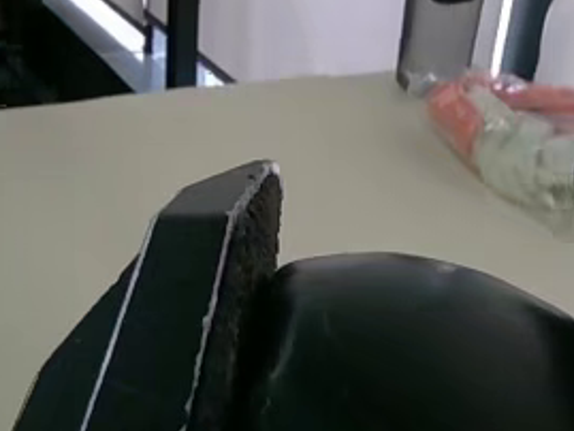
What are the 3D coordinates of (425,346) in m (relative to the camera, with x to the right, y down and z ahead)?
(0.012, 0.011, 0.073)

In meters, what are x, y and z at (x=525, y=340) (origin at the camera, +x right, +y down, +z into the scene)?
(0.022, 0.011, 0.077)

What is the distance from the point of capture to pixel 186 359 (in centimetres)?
6.3

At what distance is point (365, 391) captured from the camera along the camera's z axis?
0.225 feet

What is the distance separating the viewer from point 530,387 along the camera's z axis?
0.071 meters

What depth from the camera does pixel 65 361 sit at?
0.065 m

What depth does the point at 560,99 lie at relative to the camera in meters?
0.807

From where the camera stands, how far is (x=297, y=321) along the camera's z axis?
3.01 inches

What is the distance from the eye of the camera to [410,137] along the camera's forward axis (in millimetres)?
859

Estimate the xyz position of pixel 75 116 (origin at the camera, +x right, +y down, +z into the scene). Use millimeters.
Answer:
(-211, -101, 848)

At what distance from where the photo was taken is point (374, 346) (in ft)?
0.237

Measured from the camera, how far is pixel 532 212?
72.6cm
